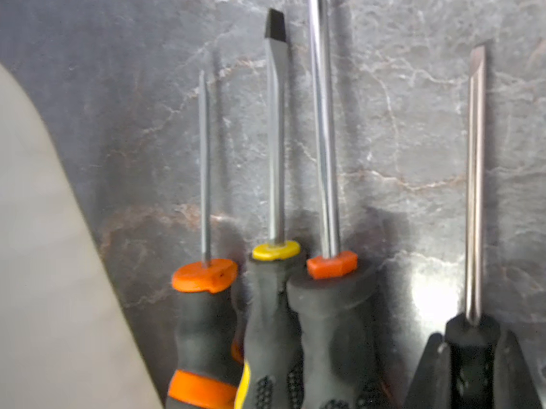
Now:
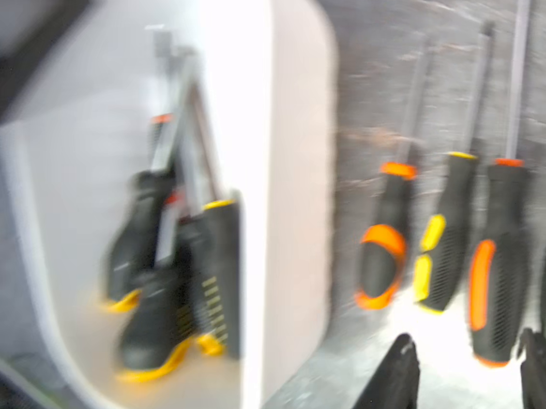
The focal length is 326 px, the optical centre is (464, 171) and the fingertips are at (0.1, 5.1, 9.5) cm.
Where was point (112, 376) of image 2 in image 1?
out of view
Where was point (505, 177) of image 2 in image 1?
[317, 302]
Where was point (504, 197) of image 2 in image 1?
[319, 338]
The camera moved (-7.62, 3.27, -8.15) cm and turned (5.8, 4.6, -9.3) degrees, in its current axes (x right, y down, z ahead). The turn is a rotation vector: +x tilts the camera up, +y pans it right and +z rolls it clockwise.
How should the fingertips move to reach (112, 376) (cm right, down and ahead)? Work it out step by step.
In image 1: out of view, so can't triangulate
Depth ≈ 18.9 cm
Right of the camera ≈ -20.5 cm
Down from the camera ≈ 11.2 cm
From the fingertips = (right, down, depth) − fingertips = (-20.5, 11.2, 18.9) − (0.1, 5.1, 9.5) = (-20.6, 6.1, 9.4) cm
Is that point where the fingertips would close? no
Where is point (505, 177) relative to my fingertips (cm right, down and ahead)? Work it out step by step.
In image 1: (317, 302)
Lens distortion: small
Corrected for the turn = (317, 302) rotated by (-5.8, -4.6, 9.3) degrees = (252, 318)
Shift in x = 252 − 505 = -253 px
Pixels from centre = 252 − 464 = -212 px
Depth = (focal length × move right − pixels from centre × move ahead) / shift = (326 × (-7.62) − (-212) × (-8.15)) / (-253) = (-2484.12 − 1727.8) / (-253) = -4211.92 / (-253) = 16.6 cm
Right of the camera = (x − centre x) × depth / focal length = (505 − 464) × 16.6 / 326 = 2.1 cm
Down from the camera = (y − centre y) × depth / focal length = (177 − 171) × 16.6 / 326 = 0.3 cm
From the fingertips = (right, down, depth) − fingertips = (2.1, 0.3, 16.6) − (0.1, 5.1, 9.5) = (2.0, -4.8, 7.1) cm
Is that point where the fingertips would close? no
